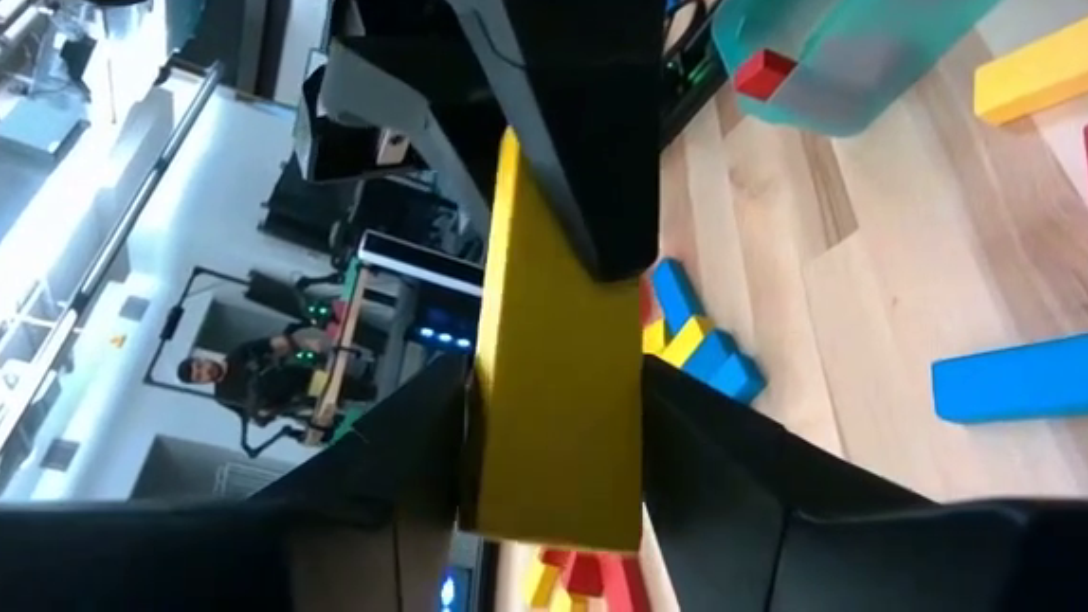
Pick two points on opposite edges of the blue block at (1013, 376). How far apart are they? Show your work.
Physical size ≈ 2.7 cm
Edge pixels: (1011, 348), (1018, 418)
Size in pixels = √((1018 - 1011)² + (418 - 348)²) = 70 px
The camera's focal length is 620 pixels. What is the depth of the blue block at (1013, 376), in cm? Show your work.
Depth = focal length · physical size / size in pixels = 620 · 2.7 / 70 = 23.9 cm
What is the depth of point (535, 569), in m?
0.55
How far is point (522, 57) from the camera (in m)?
0.10
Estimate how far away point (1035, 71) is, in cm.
26.5
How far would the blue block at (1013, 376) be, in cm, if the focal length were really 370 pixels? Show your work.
Depth = focal length · physical size / size in pixels = 370 · 2.7 / 70 = 14.3 cm
